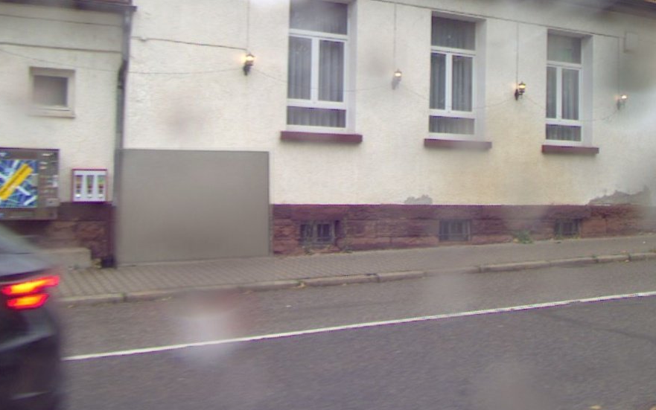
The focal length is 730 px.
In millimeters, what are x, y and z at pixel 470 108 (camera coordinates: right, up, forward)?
(2932, 1921, 14978)

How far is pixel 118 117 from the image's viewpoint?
11.8 metres

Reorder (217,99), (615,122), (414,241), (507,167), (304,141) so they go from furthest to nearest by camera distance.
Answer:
(615,122), (507,167), (414,241), (304,141), (217,99)

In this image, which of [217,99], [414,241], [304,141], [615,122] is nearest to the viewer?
[217,99]

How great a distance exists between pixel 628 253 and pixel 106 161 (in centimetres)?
924

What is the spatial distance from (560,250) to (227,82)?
6.48 metres

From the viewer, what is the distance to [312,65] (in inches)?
523

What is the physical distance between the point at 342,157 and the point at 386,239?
1.73 metres

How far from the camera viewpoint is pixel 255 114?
40.9 feet

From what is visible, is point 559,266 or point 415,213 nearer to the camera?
point 559,266

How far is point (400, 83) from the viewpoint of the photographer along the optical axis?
13813 millimetres

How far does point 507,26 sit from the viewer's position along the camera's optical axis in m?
14.9

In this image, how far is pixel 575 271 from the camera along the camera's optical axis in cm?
1067

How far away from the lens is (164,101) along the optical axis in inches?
462

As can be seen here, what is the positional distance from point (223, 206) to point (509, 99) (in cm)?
675

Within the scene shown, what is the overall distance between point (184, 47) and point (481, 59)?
245 inches

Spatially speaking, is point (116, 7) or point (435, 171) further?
point (435, 171)

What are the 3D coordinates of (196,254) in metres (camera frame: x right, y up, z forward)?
(-2.03, -0.73, 11.50)

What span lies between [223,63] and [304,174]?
2.37 metres

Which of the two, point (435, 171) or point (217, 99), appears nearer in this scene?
point (217, 99)

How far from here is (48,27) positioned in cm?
1118

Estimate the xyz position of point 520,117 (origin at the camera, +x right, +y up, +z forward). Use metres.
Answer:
(4.02, 1.78, 15.24)

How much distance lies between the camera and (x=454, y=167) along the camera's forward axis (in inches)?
572
